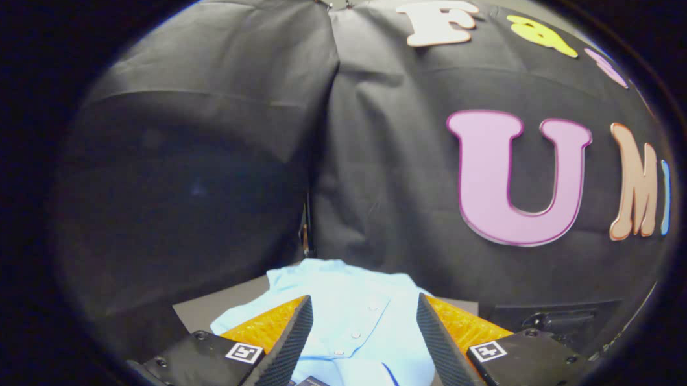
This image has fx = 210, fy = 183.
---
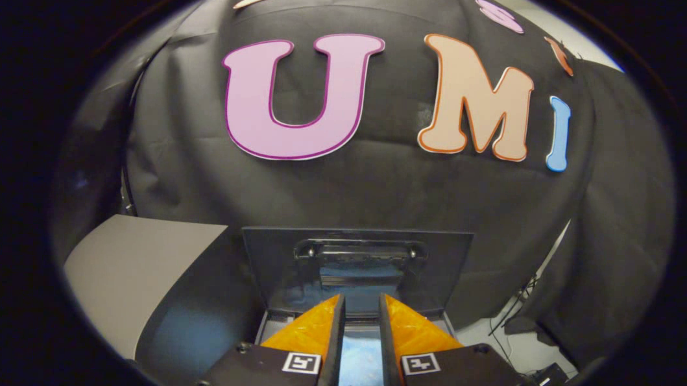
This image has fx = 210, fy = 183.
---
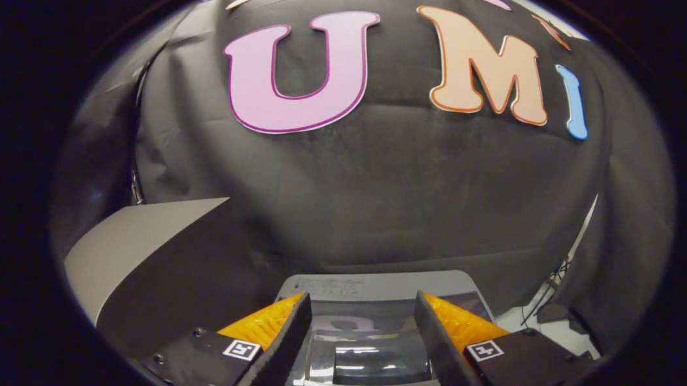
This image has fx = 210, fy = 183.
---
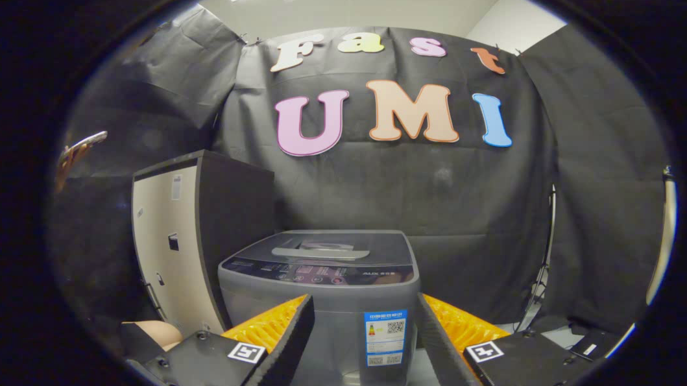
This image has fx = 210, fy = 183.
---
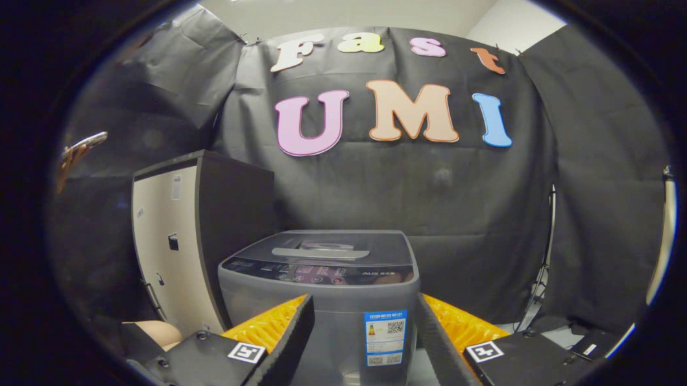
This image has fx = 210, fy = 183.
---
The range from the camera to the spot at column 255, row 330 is 8.3cm.
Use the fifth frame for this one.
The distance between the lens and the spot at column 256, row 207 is 55.0cm.
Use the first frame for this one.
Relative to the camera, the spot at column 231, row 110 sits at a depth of 29.4cm.
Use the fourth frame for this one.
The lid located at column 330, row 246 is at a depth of 46.8cm.
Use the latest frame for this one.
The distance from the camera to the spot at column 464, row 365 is 4.4cm.
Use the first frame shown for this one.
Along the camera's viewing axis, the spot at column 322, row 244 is 49.7cm out.
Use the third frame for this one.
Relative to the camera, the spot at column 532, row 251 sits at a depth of 44.4cm.
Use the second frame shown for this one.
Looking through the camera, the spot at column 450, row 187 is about 41.9cm away.
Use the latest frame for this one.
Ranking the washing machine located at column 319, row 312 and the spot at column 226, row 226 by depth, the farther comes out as the spot at column 226, row 226.
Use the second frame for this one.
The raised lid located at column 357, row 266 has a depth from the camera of 30.3cm.
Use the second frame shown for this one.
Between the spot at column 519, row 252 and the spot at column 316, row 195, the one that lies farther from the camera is the spot at column 519, row 252.
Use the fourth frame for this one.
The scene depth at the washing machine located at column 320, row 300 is 26.9cm.
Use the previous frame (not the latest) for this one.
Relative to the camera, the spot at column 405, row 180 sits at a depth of 71.7cm.
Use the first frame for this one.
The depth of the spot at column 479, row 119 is 33.2cm.
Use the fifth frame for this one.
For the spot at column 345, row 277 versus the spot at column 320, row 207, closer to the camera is the spot at column 345, row 277.
